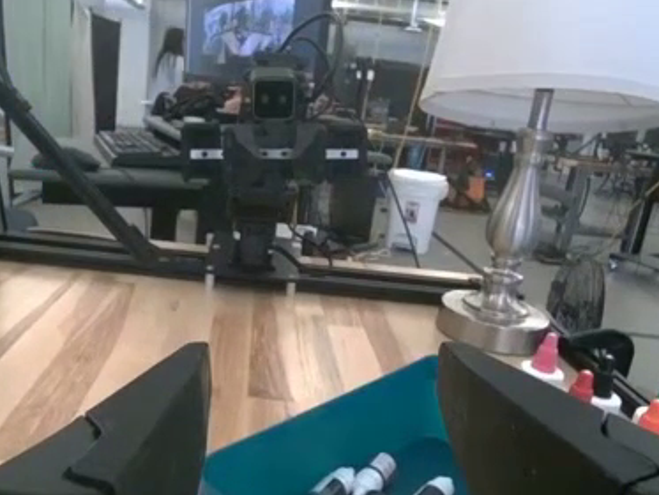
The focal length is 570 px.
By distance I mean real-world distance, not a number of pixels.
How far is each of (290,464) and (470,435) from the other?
0.888 feet

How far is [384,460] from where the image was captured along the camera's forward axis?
0.393m

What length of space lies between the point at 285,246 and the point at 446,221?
4.883 m

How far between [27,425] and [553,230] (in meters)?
5.358

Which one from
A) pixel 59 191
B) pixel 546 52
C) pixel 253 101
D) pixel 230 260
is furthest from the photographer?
pixel 59 191

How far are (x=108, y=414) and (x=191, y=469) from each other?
0.067 feet

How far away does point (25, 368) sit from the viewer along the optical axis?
46.6cm

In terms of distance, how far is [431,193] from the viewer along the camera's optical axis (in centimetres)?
432.4

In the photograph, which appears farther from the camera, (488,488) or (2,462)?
(2,462)

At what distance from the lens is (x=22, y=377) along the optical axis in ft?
1.485

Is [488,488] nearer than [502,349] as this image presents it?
Yes

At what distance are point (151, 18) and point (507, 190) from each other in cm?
427.6

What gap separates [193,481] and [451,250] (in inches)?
179.06

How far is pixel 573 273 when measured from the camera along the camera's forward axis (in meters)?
2.527

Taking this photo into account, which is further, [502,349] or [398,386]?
[502,349]

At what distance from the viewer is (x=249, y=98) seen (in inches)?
23.76

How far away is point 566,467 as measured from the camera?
0.070 m

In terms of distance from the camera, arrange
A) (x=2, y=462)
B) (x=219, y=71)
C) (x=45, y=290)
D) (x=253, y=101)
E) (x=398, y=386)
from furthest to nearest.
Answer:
(x=219, y=71) → (x=45, y=290) → (x=253, y=101) → (x=398, y=386) → (x=2, y=462)

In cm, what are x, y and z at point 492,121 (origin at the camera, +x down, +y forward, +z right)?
(-15.0, 71.0, 19.1)

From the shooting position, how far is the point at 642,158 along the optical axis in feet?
16.330

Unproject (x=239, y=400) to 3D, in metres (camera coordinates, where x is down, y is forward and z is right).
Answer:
(0.129, 0.477, -0.077)

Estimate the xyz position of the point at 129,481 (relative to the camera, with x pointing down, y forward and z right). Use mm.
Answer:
(26, 62, -22)

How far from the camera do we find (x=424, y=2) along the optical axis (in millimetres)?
4808
